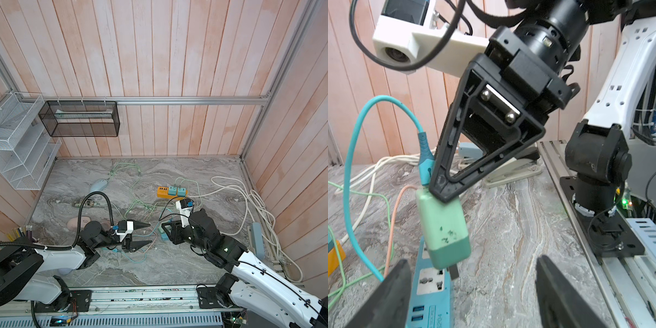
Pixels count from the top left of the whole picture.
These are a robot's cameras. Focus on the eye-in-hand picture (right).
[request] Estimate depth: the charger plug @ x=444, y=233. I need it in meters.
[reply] Looks like 0.136 m.
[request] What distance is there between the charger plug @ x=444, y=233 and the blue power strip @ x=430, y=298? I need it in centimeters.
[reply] It's about 16.4 cm.
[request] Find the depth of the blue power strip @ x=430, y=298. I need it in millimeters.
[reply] 248 mm.
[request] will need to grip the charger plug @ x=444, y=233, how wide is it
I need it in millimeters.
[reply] Probably around 29 mm.
